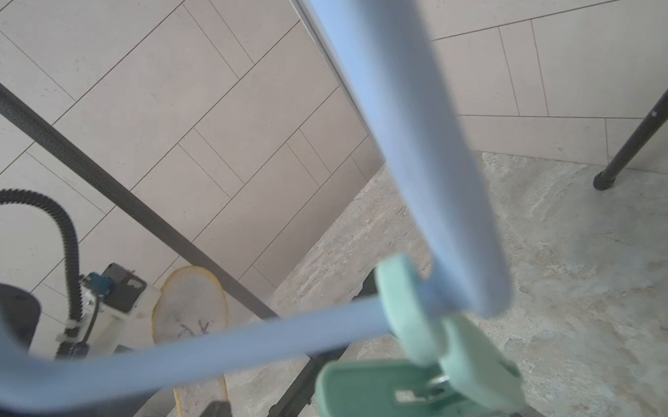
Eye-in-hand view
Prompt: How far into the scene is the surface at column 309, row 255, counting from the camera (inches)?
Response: 25.5

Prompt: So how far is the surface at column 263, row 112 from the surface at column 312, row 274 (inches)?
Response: 11.7

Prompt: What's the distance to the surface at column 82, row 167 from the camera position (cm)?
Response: 26.9

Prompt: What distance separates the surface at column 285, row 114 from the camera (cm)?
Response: 64.1

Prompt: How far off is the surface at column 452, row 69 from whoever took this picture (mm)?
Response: 507

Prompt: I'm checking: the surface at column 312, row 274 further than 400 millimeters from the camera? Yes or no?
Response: Yes

